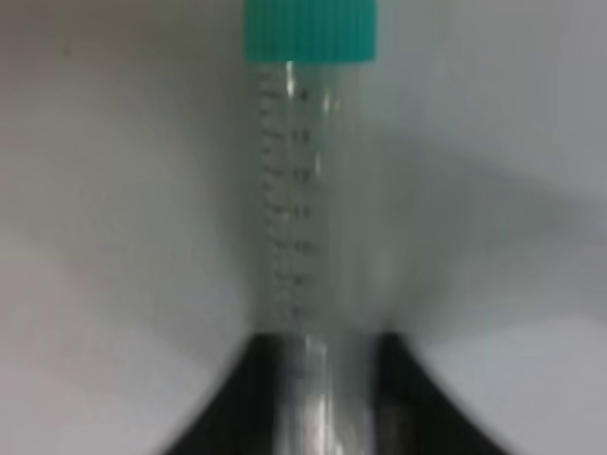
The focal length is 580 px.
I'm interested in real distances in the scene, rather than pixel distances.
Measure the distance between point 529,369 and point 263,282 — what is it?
5.8 cm

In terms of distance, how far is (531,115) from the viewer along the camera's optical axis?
0.104 metres

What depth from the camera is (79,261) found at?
116 mm

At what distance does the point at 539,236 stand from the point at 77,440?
0.352 ft

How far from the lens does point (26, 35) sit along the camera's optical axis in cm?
10.2

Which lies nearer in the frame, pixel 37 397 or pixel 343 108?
pixel 343 108

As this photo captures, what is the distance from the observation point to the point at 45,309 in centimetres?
11.9

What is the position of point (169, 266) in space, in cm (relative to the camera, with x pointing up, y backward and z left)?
(-0.8, -11.6, 2.7)

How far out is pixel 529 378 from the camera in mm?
121

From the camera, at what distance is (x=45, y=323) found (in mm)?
121

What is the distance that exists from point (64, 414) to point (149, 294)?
36 millimetres

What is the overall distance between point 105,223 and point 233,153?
29 millimetres

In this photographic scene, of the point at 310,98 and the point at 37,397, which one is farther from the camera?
the point at 37,397

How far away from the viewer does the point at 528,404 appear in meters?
0.123

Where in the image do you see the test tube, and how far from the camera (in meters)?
(309, 190), 0.110 meters

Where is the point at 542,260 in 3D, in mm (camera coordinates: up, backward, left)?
(-6, -113, -46)

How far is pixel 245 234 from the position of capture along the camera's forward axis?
11.3cm
